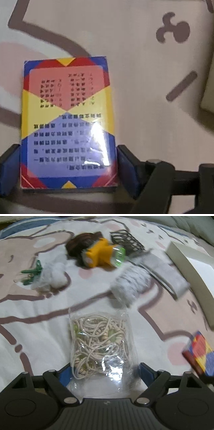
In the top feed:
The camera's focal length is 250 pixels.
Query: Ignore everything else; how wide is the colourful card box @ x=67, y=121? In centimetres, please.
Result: It measures about 5.4 cm.
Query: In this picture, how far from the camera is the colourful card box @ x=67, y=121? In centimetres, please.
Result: That's 14.3 cm.
